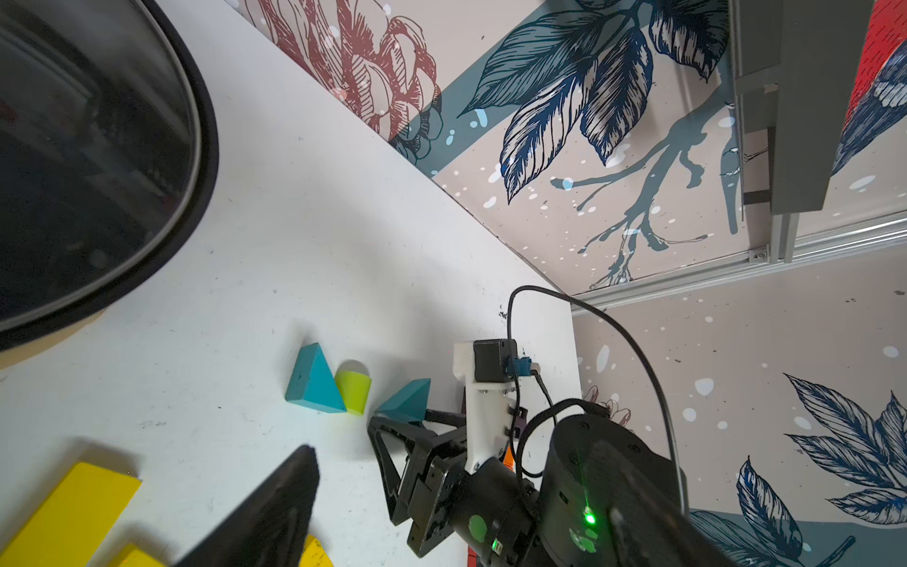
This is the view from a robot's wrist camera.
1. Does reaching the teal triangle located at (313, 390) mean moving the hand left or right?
left
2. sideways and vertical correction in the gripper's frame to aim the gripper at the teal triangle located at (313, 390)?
left: 10.4 centimeters, down: 9.1 centimeters
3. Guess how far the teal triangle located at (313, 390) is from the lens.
around 23.9 centimeters
